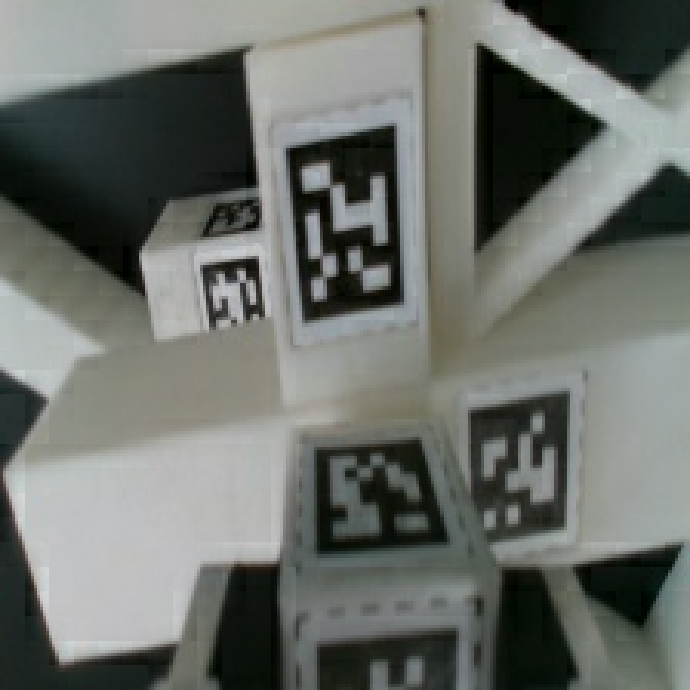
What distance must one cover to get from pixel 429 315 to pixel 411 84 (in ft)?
0.099

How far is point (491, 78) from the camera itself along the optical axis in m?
0.175

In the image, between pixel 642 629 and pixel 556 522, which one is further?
pixel 642 629

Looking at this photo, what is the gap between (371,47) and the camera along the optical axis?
8.7cm

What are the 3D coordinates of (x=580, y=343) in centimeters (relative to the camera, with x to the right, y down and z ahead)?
(4.9, 0.0, 10.4)

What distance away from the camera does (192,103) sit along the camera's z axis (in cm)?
18.1

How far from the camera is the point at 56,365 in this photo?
0.609ft

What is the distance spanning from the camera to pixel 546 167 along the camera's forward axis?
0.183 metres

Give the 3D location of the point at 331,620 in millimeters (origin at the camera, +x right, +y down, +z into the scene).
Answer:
(-2, 21, 64)

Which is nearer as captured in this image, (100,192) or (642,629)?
(100,192)

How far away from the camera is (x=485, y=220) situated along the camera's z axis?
188 mm

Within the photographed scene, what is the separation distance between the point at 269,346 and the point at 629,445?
0.271ft

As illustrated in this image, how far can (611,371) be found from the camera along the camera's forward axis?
0.103 m

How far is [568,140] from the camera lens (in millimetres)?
180

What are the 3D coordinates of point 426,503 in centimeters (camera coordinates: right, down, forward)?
(1.1, 1.4, 7.3)

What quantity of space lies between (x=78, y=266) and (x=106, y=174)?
0.081ft

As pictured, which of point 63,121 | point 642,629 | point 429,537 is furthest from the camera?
point 642,629

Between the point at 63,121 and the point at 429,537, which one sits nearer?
the point at 429,537

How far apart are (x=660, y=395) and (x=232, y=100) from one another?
146 millimetres

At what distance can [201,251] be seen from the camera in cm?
16.8

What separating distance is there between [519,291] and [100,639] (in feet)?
0.349

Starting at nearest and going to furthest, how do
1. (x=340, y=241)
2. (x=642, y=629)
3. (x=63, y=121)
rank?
(x=340, y=241)
(x=63, y=121)
(x=642, y=629)

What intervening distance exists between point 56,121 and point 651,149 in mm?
193
